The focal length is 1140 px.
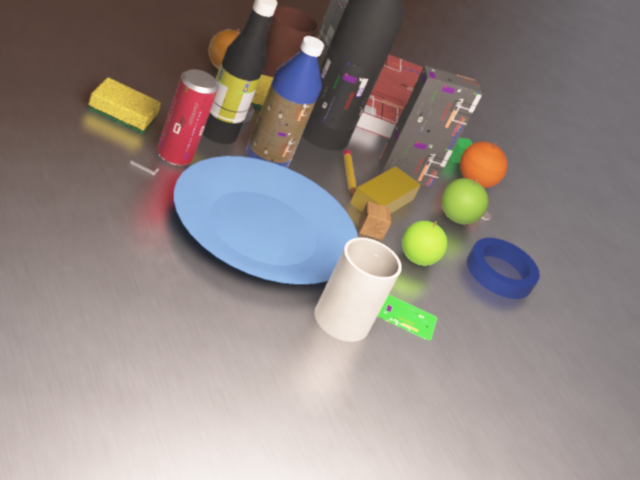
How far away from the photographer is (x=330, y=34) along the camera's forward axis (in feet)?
5.95

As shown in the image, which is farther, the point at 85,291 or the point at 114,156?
the point at 114,156

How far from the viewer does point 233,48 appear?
5.330 ft

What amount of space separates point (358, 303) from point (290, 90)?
1.184 ft

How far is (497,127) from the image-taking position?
2.06 meters

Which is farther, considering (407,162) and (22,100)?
(407,162)

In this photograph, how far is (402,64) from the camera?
6.729 ft

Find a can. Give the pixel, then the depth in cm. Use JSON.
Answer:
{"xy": [187, 117], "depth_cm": 156.7}

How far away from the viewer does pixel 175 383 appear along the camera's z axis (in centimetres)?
129.7

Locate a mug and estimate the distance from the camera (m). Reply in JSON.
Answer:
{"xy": [357, 289], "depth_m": 1.409}

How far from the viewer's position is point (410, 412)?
1.40 m

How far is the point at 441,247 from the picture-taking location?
1.62 meters

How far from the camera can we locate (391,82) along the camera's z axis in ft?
6.50

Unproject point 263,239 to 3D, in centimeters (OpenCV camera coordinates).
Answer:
(-7.7, -0.1, 155.4)

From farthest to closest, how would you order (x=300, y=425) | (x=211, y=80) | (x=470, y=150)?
(x=470, y=150) > (x=211, y=80) > (x=300, y=425)

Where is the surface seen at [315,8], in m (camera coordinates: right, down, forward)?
(-0.009, -0.440, 2.171)

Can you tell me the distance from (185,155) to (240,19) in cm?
50.4

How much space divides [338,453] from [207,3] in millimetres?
1010

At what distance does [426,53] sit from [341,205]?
2.011 feet
